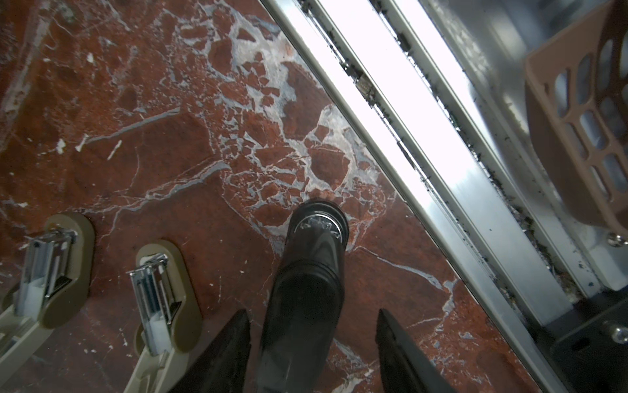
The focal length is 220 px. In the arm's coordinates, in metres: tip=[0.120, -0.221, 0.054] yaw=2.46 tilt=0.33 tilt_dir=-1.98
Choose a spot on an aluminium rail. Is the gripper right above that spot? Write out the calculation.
Aluminium rail: at (442, 163)
Where the gripper would land: (318, 267)
Error right in the image ~ 0.072 m
Error up in the image ~ 0.062 m
Image right, in the arm's axes = (cos(yaw), sin(yaw)) = (cos(2.46), sin(2.46)) = (-0.777, 0.630)
Image up, in the arm's axes = (-sin(yaw), cos(yaw)) = (-0.630, -0.777)
Move = error right * image right + error up * image up = 0.072 * (-0.777, 0.630) + 0.062 * (-0.630, -0.777) = (-0.095, -0.003) m
New position = tip + move = (0.120, -0.221) + (-0.095, -0.003) = (0.025, -0.224) m
Length of the move = sqrt((-0.095)**2 + (-0.003)**2) = 0.095 m
Lined up (within 0.02 m)? 0.095 >= 0.02, so no
